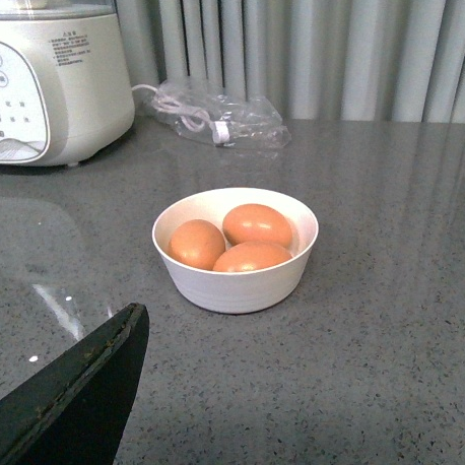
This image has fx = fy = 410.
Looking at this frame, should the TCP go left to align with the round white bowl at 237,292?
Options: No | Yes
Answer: Yes
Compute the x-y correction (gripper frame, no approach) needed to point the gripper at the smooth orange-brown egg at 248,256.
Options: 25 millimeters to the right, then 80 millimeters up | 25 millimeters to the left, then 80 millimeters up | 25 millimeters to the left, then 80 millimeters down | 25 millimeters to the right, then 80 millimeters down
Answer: 25 millimeters to the left, then 80 millimeters down
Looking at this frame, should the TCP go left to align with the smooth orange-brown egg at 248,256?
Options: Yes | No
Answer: Yes
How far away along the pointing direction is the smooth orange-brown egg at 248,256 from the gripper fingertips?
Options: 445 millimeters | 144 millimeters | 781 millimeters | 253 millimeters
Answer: 144 millimeters
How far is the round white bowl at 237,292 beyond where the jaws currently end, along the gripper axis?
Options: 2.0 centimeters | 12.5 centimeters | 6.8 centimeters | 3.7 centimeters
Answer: 12.5 centimeters
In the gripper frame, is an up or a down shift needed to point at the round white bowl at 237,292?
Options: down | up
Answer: down
